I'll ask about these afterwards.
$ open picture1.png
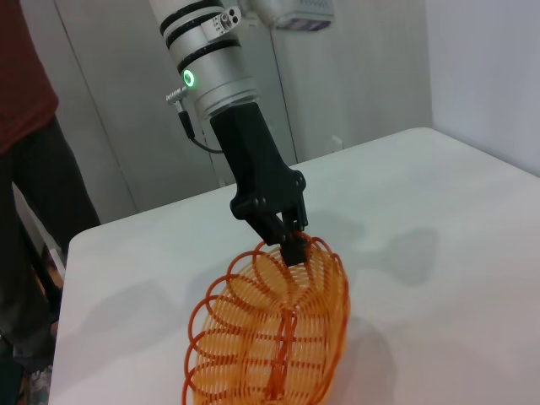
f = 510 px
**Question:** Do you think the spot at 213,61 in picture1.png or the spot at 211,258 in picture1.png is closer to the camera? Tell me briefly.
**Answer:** the spot at 213,61 in picture1.png

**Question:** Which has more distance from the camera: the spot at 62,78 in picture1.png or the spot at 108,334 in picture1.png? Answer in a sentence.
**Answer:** It's the spot at 62,78 in picture1.png.

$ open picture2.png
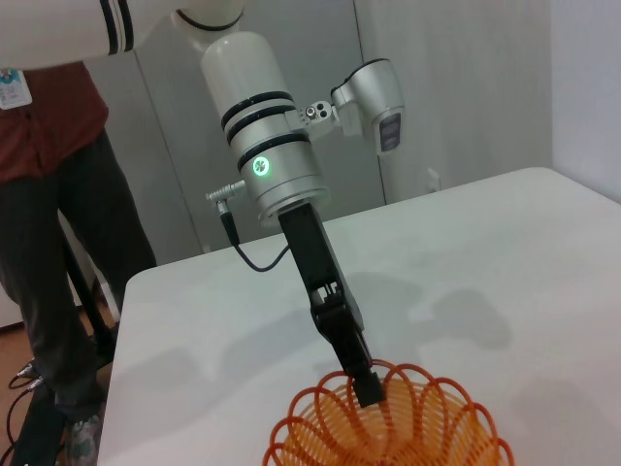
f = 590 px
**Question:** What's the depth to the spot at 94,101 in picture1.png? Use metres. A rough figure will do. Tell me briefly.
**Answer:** Approximately 1.66m.

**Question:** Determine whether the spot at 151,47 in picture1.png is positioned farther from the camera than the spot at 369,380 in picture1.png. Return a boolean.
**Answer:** True

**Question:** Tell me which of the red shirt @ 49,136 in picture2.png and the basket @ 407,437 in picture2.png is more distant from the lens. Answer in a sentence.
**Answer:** The red shirt, it's more distant.

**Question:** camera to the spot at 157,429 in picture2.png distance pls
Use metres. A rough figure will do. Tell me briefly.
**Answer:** About 0.50m.

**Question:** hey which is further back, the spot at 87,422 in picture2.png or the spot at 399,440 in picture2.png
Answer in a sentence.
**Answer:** The spot at 87,422 in picture2.png lies farther out.

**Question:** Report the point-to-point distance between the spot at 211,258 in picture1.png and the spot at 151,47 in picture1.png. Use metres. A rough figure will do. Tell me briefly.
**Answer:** roughly 1.16m

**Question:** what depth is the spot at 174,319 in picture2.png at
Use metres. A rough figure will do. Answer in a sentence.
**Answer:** I'd say 0.65m.

